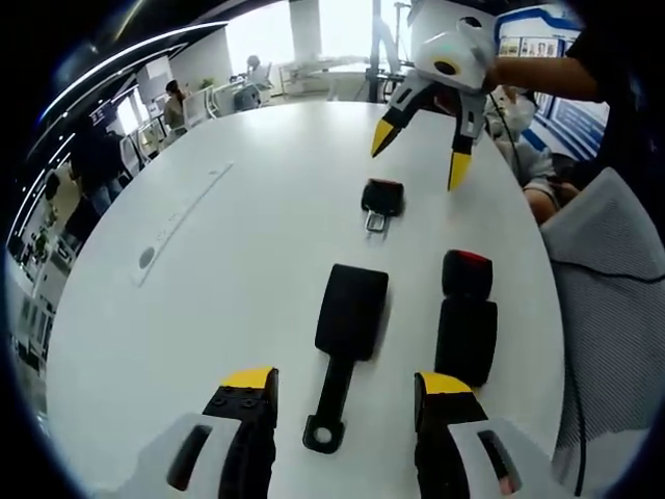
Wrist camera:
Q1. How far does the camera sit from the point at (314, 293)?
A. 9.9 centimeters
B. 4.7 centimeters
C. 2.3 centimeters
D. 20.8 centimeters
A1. D

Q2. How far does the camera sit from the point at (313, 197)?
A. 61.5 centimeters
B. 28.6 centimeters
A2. B

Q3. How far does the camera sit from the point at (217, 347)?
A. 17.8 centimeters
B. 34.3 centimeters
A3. A

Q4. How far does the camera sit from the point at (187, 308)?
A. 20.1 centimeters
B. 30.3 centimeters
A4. A

